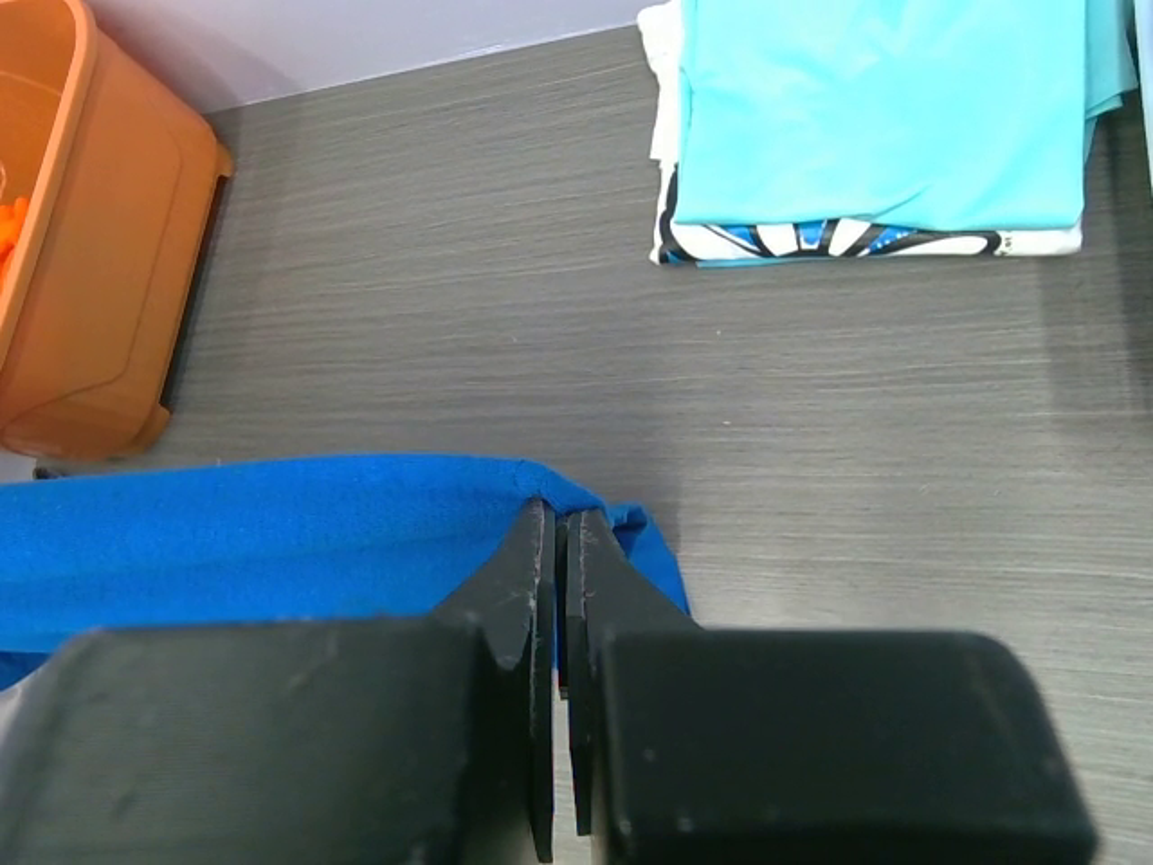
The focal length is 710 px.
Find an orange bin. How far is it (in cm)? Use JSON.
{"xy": [118, 163], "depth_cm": 56.1}
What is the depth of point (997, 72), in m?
0.402
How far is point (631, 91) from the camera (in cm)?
54.6
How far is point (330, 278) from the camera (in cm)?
61.2
